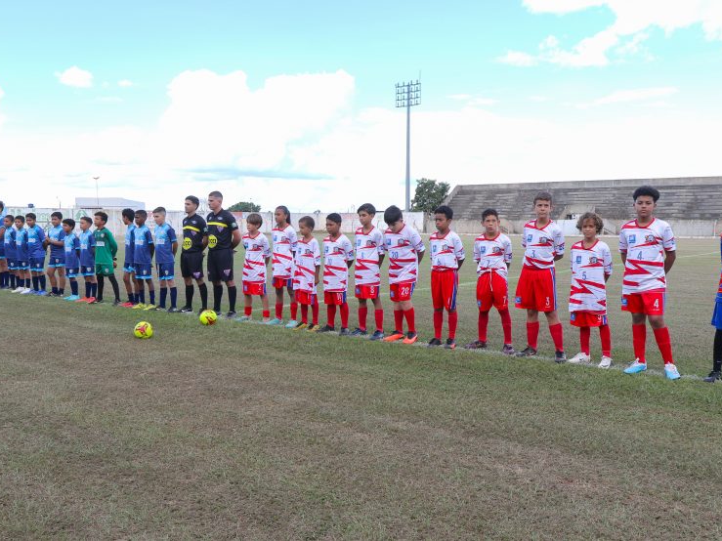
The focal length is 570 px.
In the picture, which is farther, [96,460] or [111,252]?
[111,252]

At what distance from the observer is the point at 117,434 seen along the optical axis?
181 inches

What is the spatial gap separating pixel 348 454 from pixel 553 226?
13.8 feet

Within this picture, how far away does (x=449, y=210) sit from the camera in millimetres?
7568

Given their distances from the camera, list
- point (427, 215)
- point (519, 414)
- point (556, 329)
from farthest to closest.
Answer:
1. point (427, 215)
2. point (556, 329)
3. point (519, 414)

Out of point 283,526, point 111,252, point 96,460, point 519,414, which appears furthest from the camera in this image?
point 111,252

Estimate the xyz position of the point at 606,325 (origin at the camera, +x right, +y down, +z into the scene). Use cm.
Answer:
(281, 63, 674)

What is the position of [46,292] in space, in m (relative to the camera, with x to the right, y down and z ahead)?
(-7.19, 0.50, 12.77)

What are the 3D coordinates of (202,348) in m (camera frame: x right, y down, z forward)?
(-2.14, 1.05, 7.64)

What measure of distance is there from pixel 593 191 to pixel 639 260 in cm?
6482

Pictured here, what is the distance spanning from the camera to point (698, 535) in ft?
10.8

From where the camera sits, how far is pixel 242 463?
4.08 metres

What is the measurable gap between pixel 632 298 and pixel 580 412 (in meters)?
1.87

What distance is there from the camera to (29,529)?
3220mm

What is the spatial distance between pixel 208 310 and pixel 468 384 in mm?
5530

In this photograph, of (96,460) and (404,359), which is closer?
(96,460)

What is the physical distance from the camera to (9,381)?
5976 millimetres

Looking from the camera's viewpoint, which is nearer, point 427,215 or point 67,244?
point 67,244

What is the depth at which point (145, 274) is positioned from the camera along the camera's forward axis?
1083cm

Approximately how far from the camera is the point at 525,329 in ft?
30.3

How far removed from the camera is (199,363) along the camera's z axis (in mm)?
6836

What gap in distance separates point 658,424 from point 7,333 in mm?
8534

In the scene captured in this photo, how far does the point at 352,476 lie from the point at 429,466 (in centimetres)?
57
